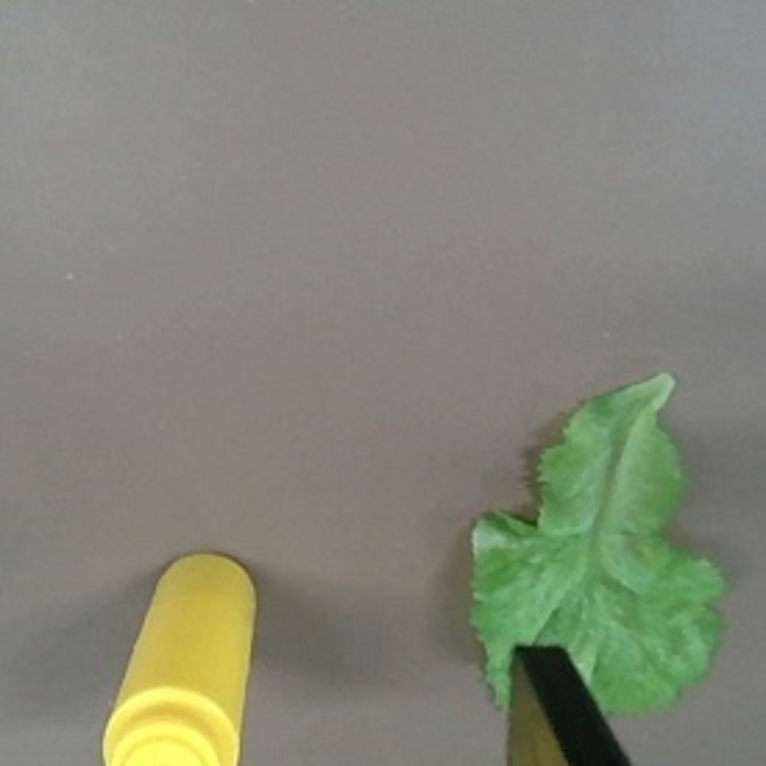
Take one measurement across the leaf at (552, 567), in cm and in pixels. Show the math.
Physical span ~ 8.9 cm
Endpoints: (473, 588), (667, 539)
Apparent span = sqrt((667 - 473)**2 + (588 - 539)**2) = 200 px
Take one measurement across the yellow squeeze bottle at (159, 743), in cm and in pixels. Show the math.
Physical span ~ 4.6 cm
Endpoints: (104, 739), (237, 749)
Apparent span = sqrt((237 - 104)**2 + (749 - 739)**2) = 133 px
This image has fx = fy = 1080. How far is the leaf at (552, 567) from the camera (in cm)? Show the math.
Depth = focal length * physical span / apparent span = 1080 * 8.9 / 200 = 48.1 cm
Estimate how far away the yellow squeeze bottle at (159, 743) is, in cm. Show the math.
Depth = focal length * physical span / apparent span = 1080 * 4.6 / 133 = 37.4 cm
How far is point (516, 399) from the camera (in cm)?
49.1
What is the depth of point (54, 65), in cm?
47.9
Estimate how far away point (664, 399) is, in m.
0.484
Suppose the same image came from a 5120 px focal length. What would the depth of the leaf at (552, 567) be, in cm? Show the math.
Depth = focal length * physical span / apparent span = 5120 * 8.9 / 200 = 227.8 cm
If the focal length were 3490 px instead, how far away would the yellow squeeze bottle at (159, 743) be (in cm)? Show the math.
Depth = focal length * physical span / apparent span = 3490 * 4.6 / 133 = 120.7 cm
